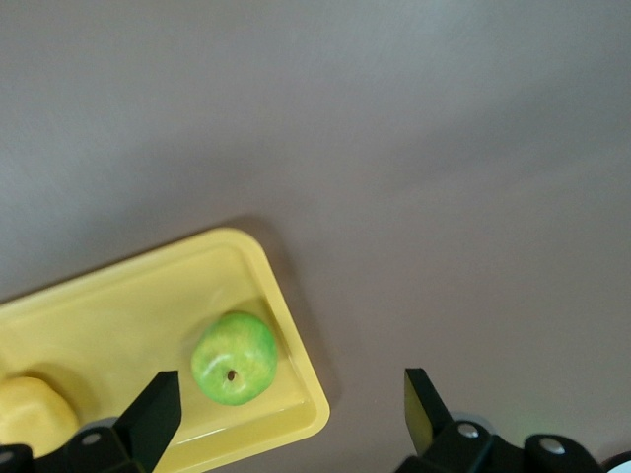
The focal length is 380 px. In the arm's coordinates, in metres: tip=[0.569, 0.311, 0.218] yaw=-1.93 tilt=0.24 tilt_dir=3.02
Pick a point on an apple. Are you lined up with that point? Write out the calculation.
Apple: pixel (235, 355)
Going straight down, the gripper lands at: (291, 222)
Error right in the image ~ -0.052 m
Error up in the image ~ -0.098 m
Image right, in the arm's axes = (cos(yaw), sin(yaw)) = (cos(-1.93), sin(-1.93)) = (-0.352, -0.936)
Image up, in the arm's axes = (-sin(yaw), cos(yaw)) = (0.936, -0.352)
Move = error right * image right + error up * image up = -0.052 * (-0.352, -0.936) + (-0.098) * (0.936, -0.352) = (-0.073, 0.083) m
Target = tip + move = (0.569, 0.311) + (-0.073, 0.083) = (0.496, 0.394) m
Distance to move = sqrt((-0.073)**2 + 0.083**2) = 0.111 m
Lined up (within 0.02 m)? 0.111 >= 0.02, so no
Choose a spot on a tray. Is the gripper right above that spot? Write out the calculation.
Tray: pixel (97, 334)
Going straight down, the gripper lands at: (291, 222)
Error right in the image ~ -0.201 m
Error up in the image ~ -0.111 m
Image right, in the arm's axes = (cos(yaw), sin(yaw)) = (cos(-1.93), sin(-1.93)) = (-0.352, -0.936)
Image up, in the arm's axes = (-sin(yaw), cos(yaw)) = (0.936, -0.352)
Move = error right * image right + error up * image up = -0.201 * (-0.352, -0.936) + (-0.111) * (0.936, -0.352) = (-0.033, 0.227) m
Target = tip + move = (0.569, 0.311) + (-0.033, 0.227) = (0.536, 0.538) m
Distance to move = sqrt((-0.033)**2 + 0.227**2) = 0.229 m
Lined up (within 0.02 m)? 0.229 >= 0.02, so no
